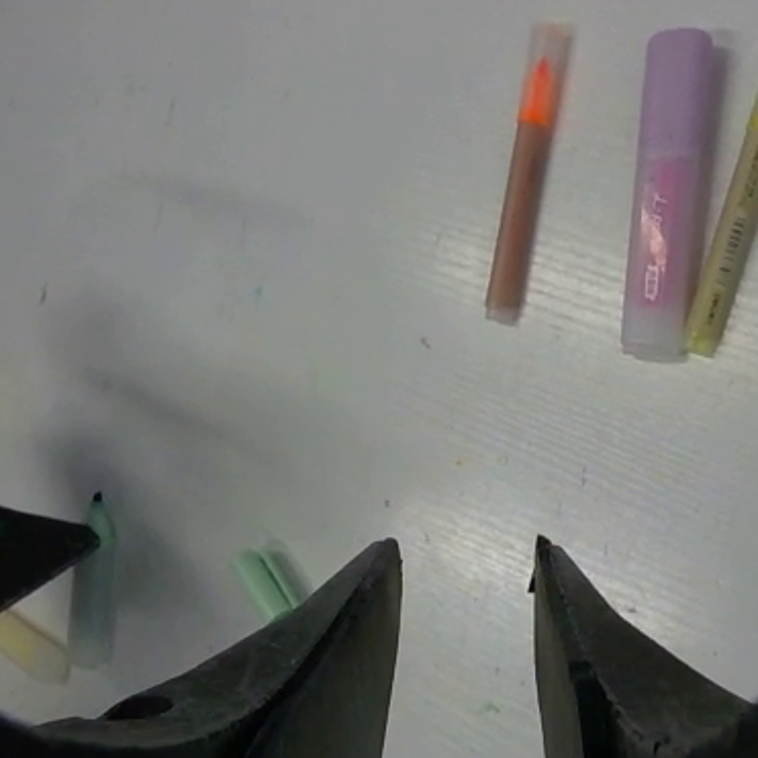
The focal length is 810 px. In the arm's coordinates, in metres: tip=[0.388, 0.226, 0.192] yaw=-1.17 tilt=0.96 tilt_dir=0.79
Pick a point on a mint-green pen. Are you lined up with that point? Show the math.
Mint-green pen: at (92, 587)
Going straight down, the gripper lands at: (706, 506)
Offset right in the picture ≈ -0.354 m
Offset up in the picture ≈ -0.057 m
Picture right, in the arm's axes = (cos(yaw), sin(yaw)) = (cos(-1.17), sin(-1.17)) = (0.390, -0.921)
Picture up, in the arm's axes = (-sin(yaw), cos(yaw)) = (0.921, 0.390)
Move = offset right · picture right + offset up · picture up = -0.354 · (0.390, -0.921) + (-0.057) · (0.921, 0.390) = (-0.191, 0.304) m
Goal = tip + move = (0.388, 0.226) + (-0.191, 0.304) = (0.197, 0.530) m
Length of the move = √((-0.191)² + 0.304²) = 0.359 m
Lined up (within 0.02 m)? 0.359 ≥ 0.02, so no
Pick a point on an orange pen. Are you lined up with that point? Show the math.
Orange pen: at (550, 37)
Going straight down, the gripper lands at: (706, 506)
Offset right in the picture ≈ -0.062 m
Offset up in the picture ≈ 0.190 m
Picture right, in the arm's axes = (cos(yaw), sin(yaw)) = (cos(-1.17), sin(-1.17)) = (0.390, -0.921)
Picture up, in the arm's axes = (-sin(yaw), cos(yaw)) = (0.921, 0.390)
Move = offset right · picture right + offset up · picture up = -0.062 · (0.390, -0.921) + 0.190 · (0.921, 0.390) = (0.151, 0.131) m
Goal = tip + move = (0.388, 0.226) + (0.151, 0.131) = (0.539, 0.357) m
Length of the move = √(0.151² + 0.131²) = 0.200 m
Lined up (within 0.02 m)? 0.200 ≥ 0.02, so no
